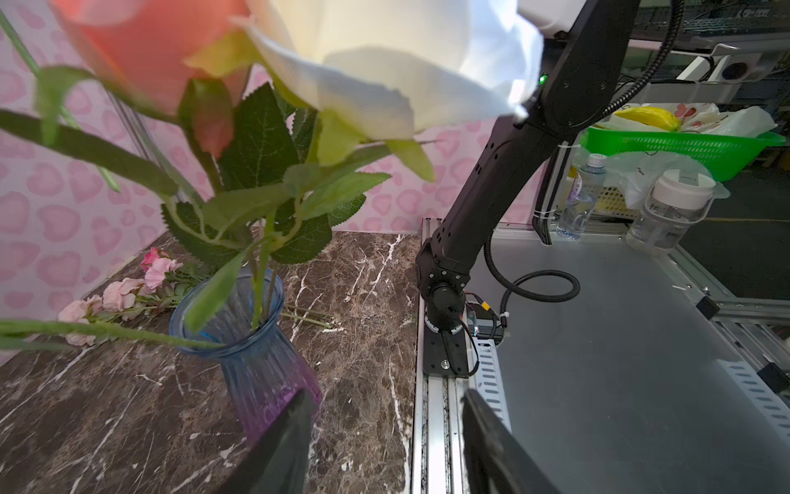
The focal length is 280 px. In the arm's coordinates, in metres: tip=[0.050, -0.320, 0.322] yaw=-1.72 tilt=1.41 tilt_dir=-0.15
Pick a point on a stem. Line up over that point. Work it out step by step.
Stem: at (319, 325)
Going straight down, the gripper lands: below the picture
Offset right in the picture ≈ -0.133 m
Offset up in the picture ≈ 0.287 m
Picture right, in the arm's axes = (cos(yaw), sin(yaw)) = (cos(-1.72), sin(-1.72)) = (-0.149, -0.989)
Picture up, in the arm's axes = (-sin(yaw), cos(yaw)) = (0.989, -0.149)
Move = offset right × picture right + offset up × picture up = -0.133 × (-0.149, -0.989) + 0.287 × (0.989, -0.149) = (0.304, 0.089) m
Target = tip + move = (0.050, -0.320) + (0.304, 0.089) = (0.354, -0.231) m
Length of the move = √(0.304² + 0.089²) = 0.317 m
Already lined up (within 0.02 m)? 0.317 ≥ 0.02, so no
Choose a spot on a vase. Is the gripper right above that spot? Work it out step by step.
Vase: at (267, 371)
Going straight down, the gripper lands: below the picture
Offset right in the picture ≈ -0.128 m
Offset up in the picture ≈ 0.113 m
Picture right, in the arm's axes = (cos(yaw), sin(yaw)) = (cos(-1.72), sin(-1.72)) = (-0.149, -0.989)
Picture up, in the arm's axes = (-sin(yaw), cos(yaw)) = (0.989, -0.149)
Move = offset right × picture right + offset up × picture up = -0.128 × (-0.149, -0.989) + 0.113 × (0.989, -0.149) = (0.131, 0.110) m
Target = tip + move = (0.050, -0.320) + (0.131, 0.110) = (0.181, -0.210) m
Length of the move = √(0.131² + 0.110²) = 0.171 m
Lined up (within 0.02 m)? 0.171 ≥ 0.02, so no
